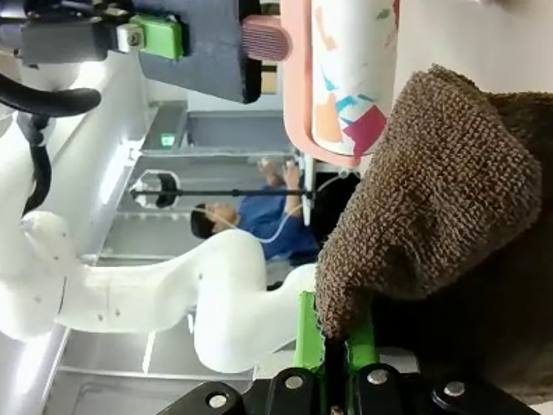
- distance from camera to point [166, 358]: 3.58m
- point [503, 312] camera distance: 0.14m
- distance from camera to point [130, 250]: 4.15m
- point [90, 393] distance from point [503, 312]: 3.68m
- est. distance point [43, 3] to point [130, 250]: 4.02m
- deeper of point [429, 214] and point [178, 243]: point [178, 243]
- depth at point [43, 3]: 0.31m
